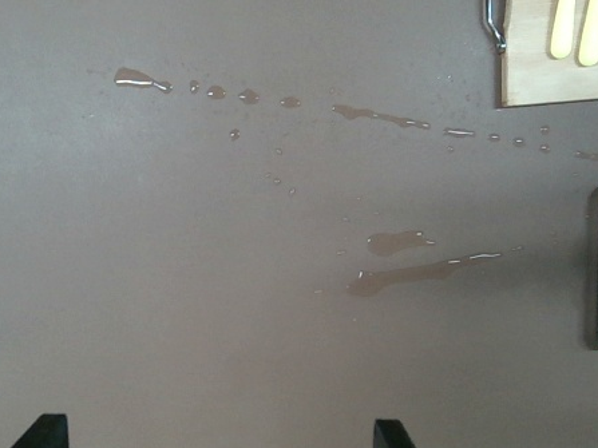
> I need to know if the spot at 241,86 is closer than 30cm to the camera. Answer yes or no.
No.
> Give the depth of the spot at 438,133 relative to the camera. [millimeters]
Roughly 610mm.
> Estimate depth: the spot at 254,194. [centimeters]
It's roughly 60.2cm from the lens.
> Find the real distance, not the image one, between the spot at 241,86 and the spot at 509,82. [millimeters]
It's about 293mm.
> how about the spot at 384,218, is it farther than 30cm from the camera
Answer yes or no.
Yes.
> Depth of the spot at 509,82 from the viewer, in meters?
The camera is 0.595m from the spot at 509,82.
